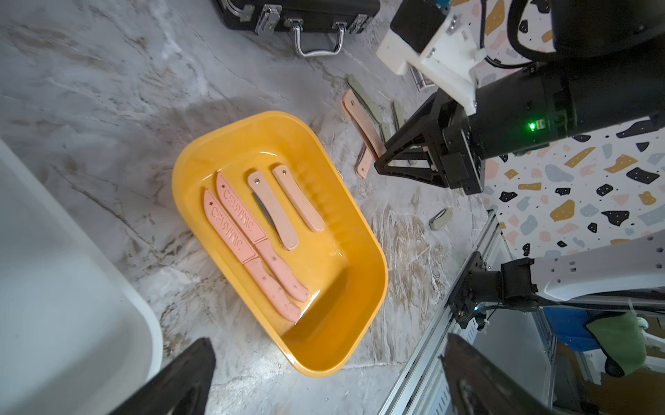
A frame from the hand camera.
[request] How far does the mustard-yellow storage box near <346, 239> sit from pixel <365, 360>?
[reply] 16.8 cm
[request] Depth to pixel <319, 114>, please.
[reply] 37.1 cm
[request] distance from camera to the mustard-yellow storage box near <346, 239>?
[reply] 31.9 cm
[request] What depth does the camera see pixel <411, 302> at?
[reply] 41.9 cm
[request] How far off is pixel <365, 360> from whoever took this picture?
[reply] 33.6 cm
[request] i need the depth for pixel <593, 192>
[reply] 57.1 cm
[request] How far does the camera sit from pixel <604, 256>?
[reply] 35.1 cm
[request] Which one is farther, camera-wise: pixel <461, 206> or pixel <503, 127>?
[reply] pixel <461, 206>
